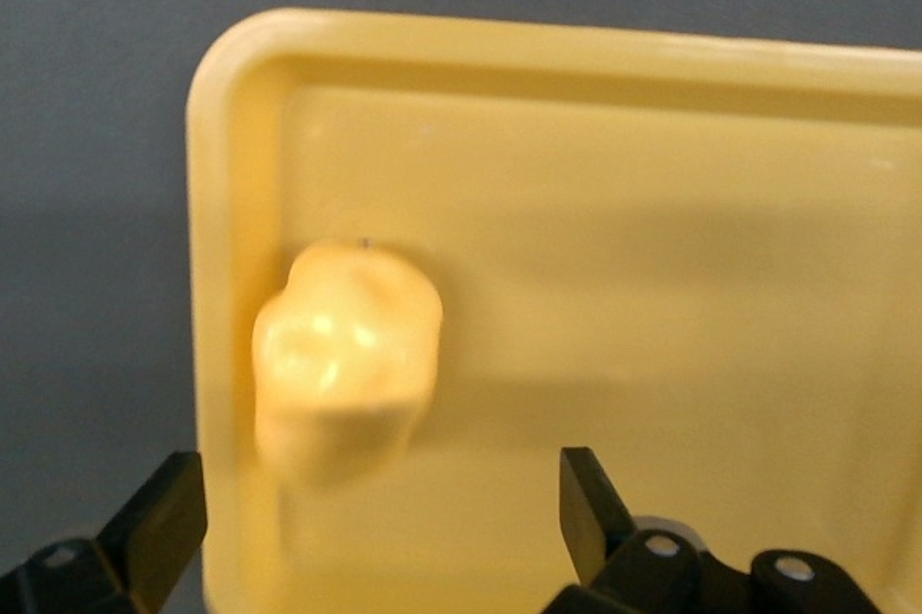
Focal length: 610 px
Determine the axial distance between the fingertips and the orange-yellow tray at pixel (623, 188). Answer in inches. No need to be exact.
Around 3 in to go.
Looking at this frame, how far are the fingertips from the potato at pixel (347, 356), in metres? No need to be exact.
0.05 m in a straight line.
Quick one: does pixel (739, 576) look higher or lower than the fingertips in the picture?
In the picture, pixel (739, 576) appears lower than the fingertips.
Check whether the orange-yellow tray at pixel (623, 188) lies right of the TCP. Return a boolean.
true
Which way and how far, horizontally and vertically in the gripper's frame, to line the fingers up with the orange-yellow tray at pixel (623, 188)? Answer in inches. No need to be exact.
You'd move 3 in right and 3 in up.
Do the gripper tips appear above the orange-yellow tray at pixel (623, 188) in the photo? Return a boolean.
False.
